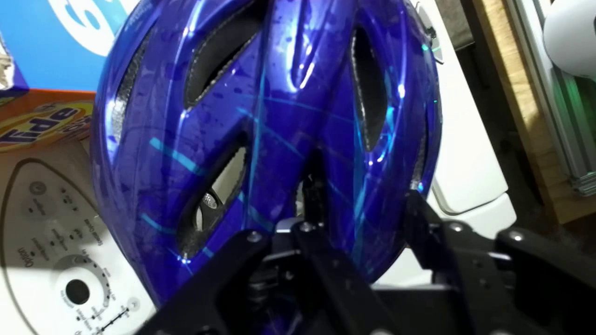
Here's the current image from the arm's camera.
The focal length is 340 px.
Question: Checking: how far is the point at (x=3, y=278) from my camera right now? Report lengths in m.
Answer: From the lens, the point at (x=3, y=278) is about 0.392 m away.

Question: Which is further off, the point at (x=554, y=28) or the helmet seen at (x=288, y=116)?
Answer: In terms of distance to the camera, between the point at (x=554, y=28) and the helmet seen at (x=288, y=116) the larger belongs to the point at (x=554, y=28).

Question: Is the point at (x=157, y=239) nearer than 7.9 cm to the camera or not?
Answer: No

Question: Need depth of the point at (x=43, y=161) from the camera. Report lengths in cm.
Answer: In this image, the depth of the point at (x=43, y=161) is roughly 45.3 cm.

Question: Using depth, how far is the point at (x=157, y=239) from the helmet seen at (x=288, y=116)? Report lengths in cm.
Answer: The segment joining the point at (x=157, y=239) and the helmet seen at (x=288, y=116) has a length of 7.4 cm.

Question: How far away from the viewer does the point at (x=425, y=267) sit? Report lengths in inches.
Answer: Relative to the camera, the point at (x=425, y=267) sits at a depth of 5.5 in.

